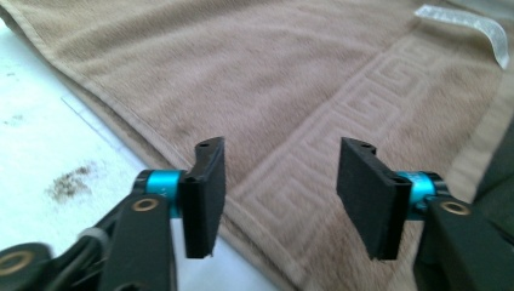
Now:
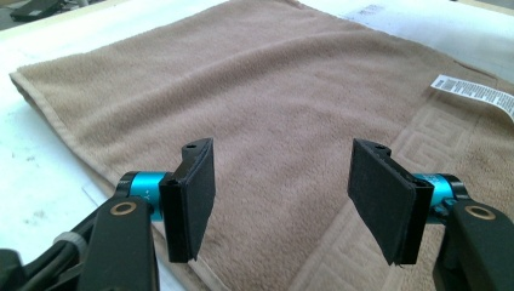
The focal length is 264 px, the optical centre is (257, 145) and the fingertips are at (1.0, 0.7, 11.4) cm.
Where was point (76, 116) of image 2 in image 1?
[55, 35]
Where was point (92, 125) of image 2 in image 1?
[72, 42]
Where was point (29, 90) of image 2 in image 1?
[7, 6]
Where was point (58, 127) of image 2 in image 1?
[37, 43]
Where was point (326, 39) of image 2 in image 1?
out of view
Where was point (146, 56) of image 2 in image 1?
out of view
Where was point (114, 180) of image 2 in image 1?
[92, 88]
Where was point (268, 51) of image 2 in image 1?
out of view
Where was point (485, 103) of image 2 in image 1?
[467, 28]
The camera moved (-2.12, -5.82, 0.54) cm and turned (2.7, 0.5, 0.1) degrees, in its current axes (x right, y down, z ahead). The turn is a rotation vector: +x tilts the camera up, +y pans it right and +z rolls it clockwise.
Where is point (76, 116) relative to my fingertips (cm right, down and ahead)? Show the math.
In image 1: (55, 35)
Lens distortion: small
Corrected for the turn = (55, 35) rotated by (-2.7, -0.5, -0.1) degrees = (55, 49)
Disparity in y = 49 - 116 = -67 px
Pixels from centre = 49 - 145 = -96 px
Depth = (focal length × move down - pixels from centre × move ahead) / disparity = (264 × (-5.82) - (-96) × 0.54) / (-67) = (-1536.48 - (-51.84)) / (-67) = -1484.64 / (-67) = 22.2 cm
Right of the camera ≈ -15.4 cm
Down from the camera ≈ -2.5 cm
From the fingertips = (right, down, depth) - fingertips = (-15.4, -2.5, 22.2) - (1.0, 0.7, 11.4) = (-16.4, -3.2, 10.8) cm
Between the fingers? no
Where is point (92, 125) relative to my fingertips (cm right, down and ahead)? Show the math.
In image 1: (72, 42)
Lens distortion: small
Corrected for the turn = (72, 42) rotated by (-2.7, -0.5, -0.1) degrees = (72, 56)
Disparity in y = 56 - 125 = -69 px
Pixels from centre = 56 - 145 = -89 px
Depth = (focal length × move down - pixels from centre × move ahead) / disparity = (264 × (-5.82) - (-89) × 0.54) / (-69) = (-1536.48 - (-48.06)) / (-69) = -1488.42 / (-69) = 21.6 cm
Right of the camera = (x - centre x) × depth / focal length = (92 - 257) × 21.6 / 264 = -13.5 cm
Down from the camera = (y - centre y) × depth / focal length = (125 - 145) × 21.6 / 264 = -1.6 cm
From the fingertips = (right, down, depth) - fingertips = (-13.5, -1.6, 21.6) - (1.0, 0.7, 11.4) = (-14.5, -2.3, 10.2) cm
Between the fingers? no
